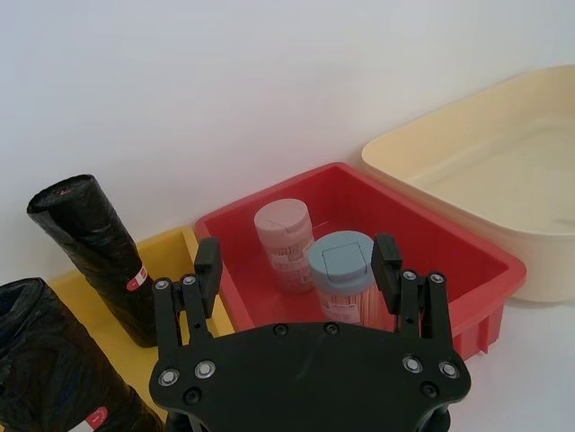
Checking: how far is the spot at x=147, y=87 from my camera right now in cm? Say it as you would aloud.
thirty-one centimetres

Give the 3D distance separating the spot at x=204, y=31 and the spot at x=339, y=194. Use cm. Say it as you would aloud.
twenty-two centimetres

Need the farther of the spot at x=204, y=31 and the spot at x=181, y=252 from the camera.
the spot at x=181, y=252

